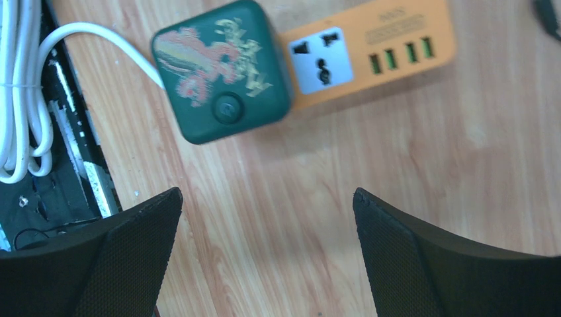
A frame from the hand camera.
Question: I need the depth offset of the point at (434, 202) relative to the point at (374, 215), please. Answer in centimeters.
Answer: about 10.1 cm

Question: Depth reading at the point at (198, 70)? Answer in centimeters.
Answer: about 12.9 cm

Question: Quick one: depth of the point at (539, 143)? Answer in centimeters.
Answer: about 19.9 cm

Question: Tell me the distance from the viewpoint to the point at (362, 104). Answer in centimeters.
Answer: about 21.0 cm

Question: the depth at the point at (515, 149)? Answer in centimeters.
Answer: about 20.2 cm

Question: Tell me how far into the scene the point at (366, 105) sits, measured from the camera. Answer in centimeters.
Answer: about 21.0 cm

